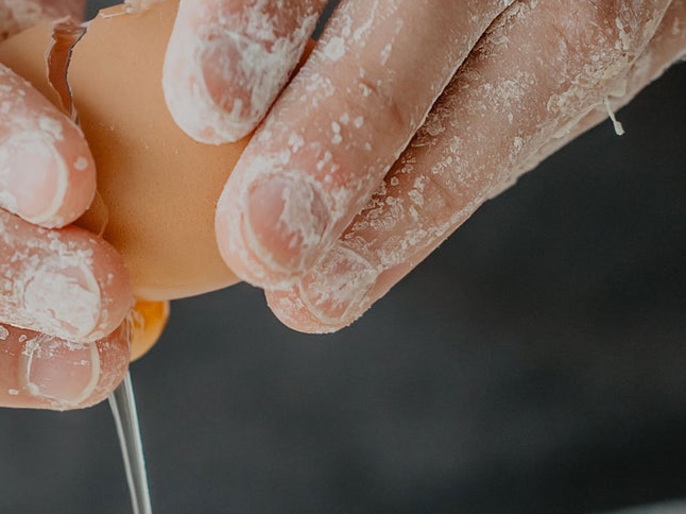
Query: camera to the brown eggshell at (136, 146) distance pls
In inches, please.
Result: 14.2 inches.
